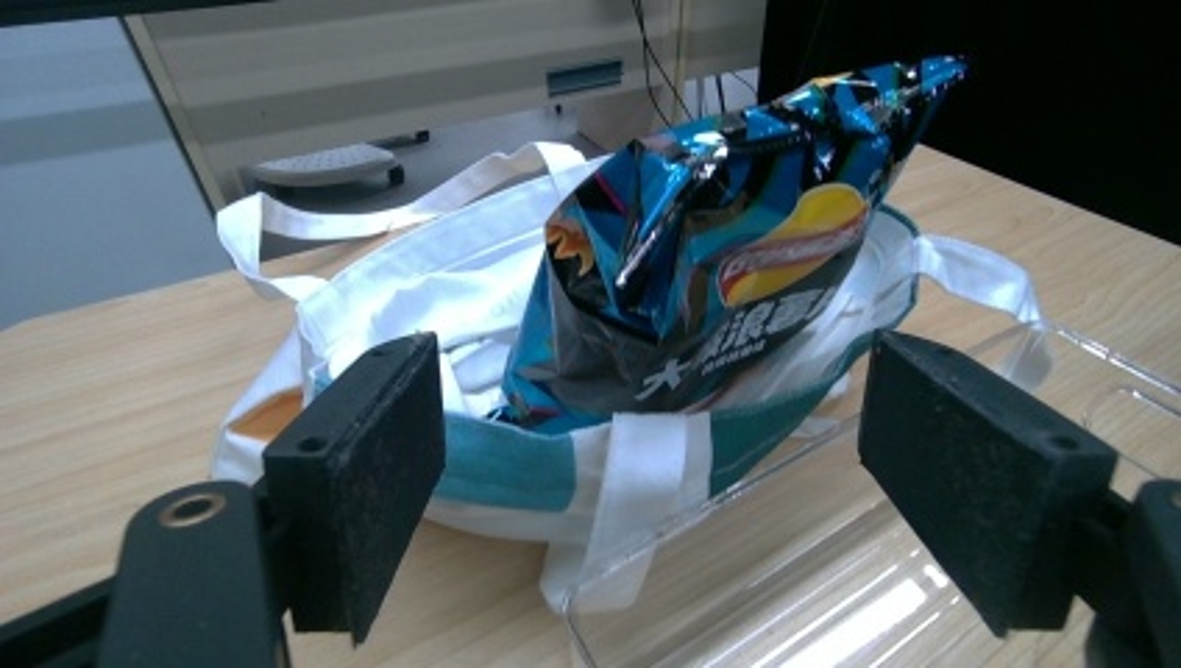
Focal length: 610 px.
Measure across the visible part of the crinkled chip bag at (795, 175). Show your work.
Actual size: about 22.0 cm
Opposite edges: (504, 394), (952, 58)
Size in the image = sqrt((952 - 504)^2 + (394 - 58)^2) = 560 px
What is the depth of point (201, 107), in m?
1.168
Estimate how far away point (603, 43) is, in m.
1.466
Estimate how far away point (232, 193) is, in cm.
130.7
